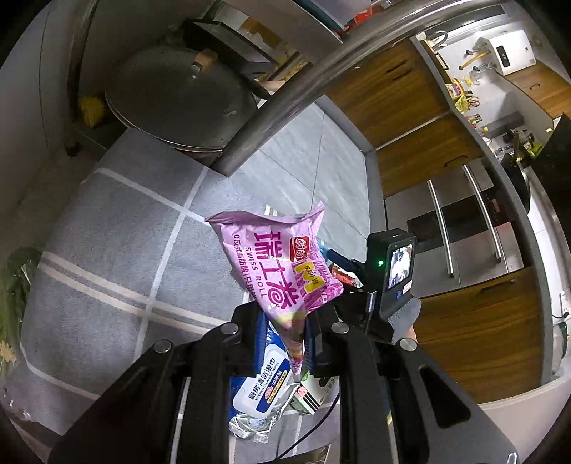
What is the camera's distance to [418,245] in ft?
2.720

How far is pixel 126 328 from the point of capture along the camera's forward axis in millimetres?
163

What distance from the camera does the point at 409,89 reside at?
3.030ft

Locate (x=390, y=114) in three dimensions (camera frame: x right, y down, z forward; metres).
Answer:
(0.682, -0.761, 1.111)

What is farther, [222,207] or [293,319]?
[222,207]

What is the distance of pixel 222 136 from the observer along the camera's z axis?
0.322 m

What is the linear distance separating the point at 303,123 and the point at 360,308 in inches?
40.01

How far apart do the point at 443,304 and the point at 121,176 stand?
3.103 feet

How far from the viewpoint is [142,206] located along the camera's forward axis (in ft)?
0.700

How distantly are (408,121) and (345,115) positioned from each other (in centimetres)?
42.6

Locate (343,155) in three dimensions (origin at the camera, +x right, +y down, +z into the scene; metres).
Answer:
(0.357, -0.463, 1.196)

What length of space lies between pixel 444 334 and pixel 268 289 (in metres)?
0.809

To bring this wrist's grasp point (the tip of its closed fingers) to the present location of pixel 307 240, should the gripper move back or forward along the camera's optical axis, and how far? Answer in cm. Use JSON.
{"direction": "back", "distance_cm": 2.5}

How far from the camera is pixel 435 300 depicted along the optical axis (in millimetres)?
655

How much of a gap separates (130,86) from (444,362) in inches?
42.51

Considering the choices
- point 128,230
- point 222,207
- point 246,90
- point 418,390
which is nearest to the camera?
point 418,390

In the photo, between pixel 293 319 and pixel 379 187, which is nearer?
pixel 293 319

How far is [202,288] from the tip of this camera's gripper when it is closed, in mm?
146

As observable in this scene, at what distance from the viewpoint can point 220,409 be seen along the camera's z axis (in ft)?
0.139

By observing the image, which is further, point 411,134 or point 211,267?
point 411,134

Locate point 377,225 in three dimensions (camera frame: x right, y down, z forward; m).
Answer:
(0.498, -0.049, 1.083)

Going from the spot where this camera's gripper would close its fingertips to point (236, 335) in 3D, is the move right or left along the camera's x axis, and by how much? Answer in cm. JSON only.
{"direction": "left", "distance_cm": 1.7}

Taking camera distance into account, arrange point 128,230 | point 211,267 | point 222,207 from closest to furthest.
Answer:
1. point 128,230
2. point 211,267
3. point 222,207

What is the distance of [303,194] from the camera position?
0.812 metres

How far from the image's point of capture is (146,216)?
21.4 centimetres

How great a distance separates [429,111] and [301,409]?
5.135ft

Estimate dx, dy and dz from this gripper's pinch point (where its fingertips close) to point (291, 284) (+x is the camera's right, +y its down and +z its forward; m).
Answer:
(0.004, -0.013, -0.034)
